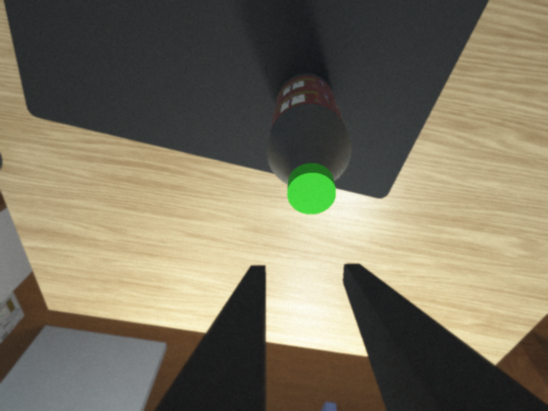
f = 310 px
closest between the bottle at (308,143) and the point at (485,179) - The bottle at (308,143).
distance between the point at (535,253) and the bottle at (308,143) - 0.45 m.
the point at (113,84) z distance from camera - 0.36 m.
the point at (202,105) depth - 0.37 m.
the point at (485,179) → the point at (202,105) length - 0.37 m.
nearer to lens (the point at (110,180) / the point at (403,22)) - The point at (403,22).
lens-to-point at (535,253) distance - 0.46 m.
